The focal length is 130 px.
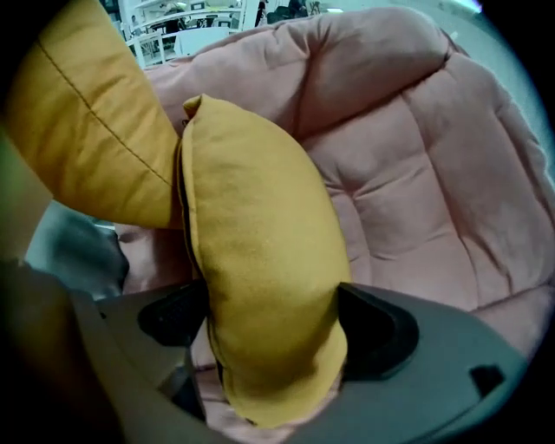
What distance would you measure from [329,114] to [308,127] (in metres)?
0.04

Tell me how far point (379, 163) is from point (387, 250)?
0.13 meters

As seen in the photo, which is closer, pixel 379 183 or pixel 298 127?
pixel 379 183

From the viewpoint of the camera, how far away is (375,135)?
14.7cm

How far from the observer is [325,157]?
202 mm

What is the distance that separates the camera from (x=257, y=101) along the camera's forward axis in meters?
0.15

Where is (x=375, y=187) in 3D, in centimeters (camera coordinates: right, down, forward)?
(15.7, -5.2, 16.5)

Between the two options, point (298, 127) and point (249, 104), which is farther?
point (298, 127)

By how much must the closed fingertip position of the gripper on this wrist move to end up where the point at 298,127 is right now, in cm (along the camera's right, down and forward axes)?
(5.6, -22.6, 9.8)

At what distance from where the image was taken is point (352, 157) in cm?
17.6

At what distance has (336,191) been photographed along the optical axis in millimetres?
207

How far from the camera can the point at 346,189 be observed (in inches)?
7.80

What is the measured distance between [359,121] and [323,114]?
0.06 meters

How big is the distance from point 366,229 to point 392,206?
5.1cm

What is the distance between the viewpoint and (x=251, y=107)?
158 millimetres

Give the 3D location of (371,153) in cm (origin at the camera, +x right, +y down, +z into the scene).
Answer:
(15.2, -10.4, 15.7)

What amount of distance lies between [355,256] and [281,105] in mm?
261

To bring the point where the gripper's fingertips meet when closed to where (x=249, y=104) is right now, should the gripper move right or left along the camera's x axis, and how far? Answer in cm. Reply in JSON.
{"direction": "left", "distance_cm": 2.6}

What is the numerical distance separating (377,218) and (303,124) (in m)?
0.20

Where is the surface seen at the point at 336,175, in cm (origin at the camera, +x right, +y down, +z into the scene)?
(10.7, -7.8, 19.9)

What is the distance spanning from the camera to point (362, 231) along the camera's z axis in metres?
0.18

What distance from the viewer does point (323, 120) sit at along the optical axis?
7.21 inches

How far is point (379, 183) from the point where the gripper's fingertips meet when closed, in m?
0.21
